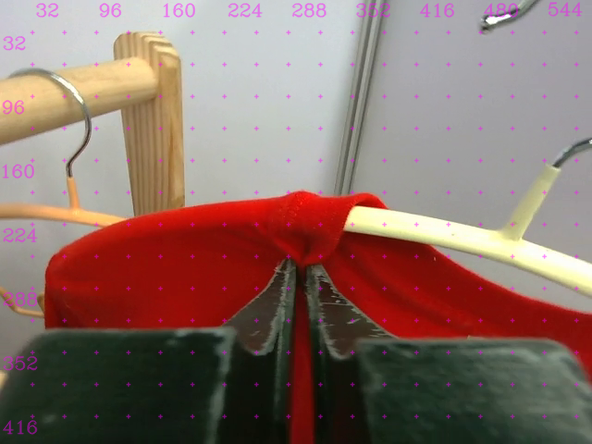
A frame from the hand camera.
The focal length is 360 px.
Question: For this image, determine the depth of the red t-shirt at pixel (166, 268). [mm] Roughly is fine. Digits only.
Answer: 157

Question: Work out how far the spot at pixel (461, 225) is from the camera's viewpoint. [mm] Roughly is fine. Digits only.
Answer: 121

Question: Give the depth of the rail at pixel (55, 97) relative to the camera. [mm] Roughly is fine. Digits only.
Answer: 184

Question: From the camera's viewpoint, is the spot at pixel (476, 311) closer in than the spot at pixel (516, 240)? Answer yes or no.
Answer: no

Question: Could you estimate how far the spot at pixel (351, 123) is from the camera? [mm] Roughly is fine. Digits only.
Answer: 764

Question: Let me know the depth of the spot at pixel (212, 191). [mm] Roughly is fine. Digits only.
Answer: 590

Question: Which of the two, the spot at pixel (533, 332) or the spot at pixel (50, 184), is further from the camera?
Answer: spot at pixel (50, 184)

